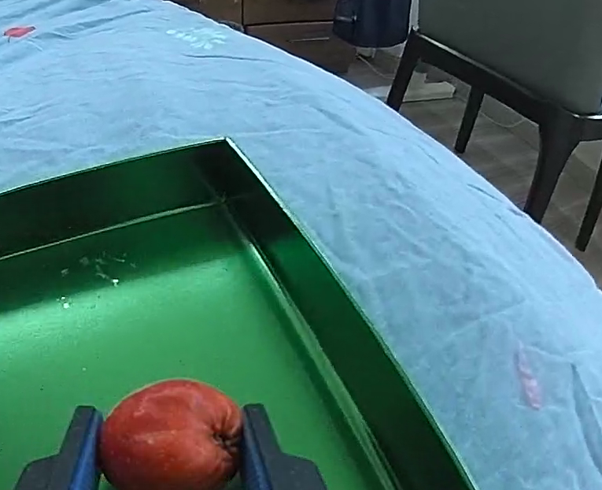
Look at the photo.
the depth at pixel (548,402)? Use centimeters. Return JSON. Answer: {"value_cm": 15.3}
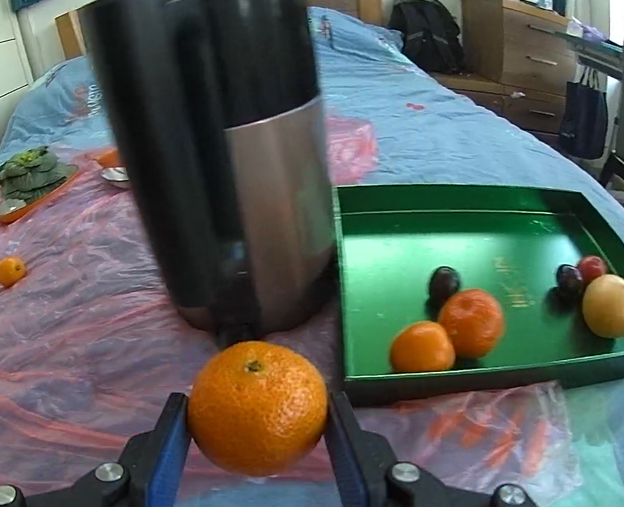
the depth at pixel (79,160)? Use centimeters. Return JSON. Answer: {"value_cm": 57.0}
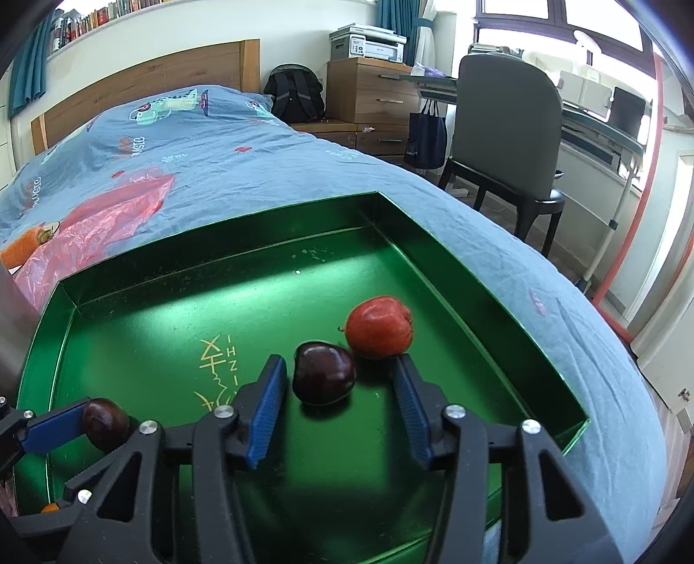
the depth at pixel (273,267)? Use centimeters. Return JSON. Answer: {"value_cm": 18.9}
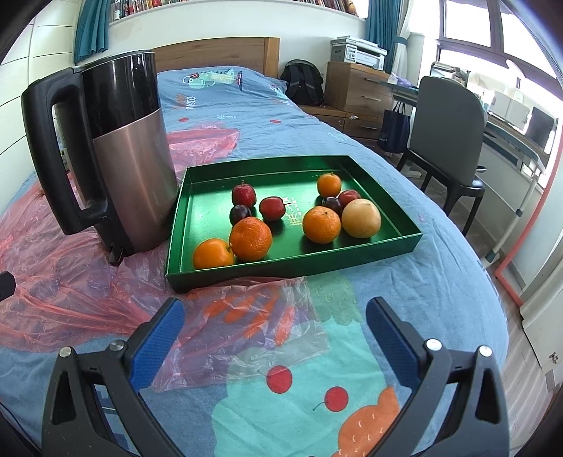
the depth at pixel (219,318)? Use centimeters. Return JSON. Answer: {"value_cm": 17.2}
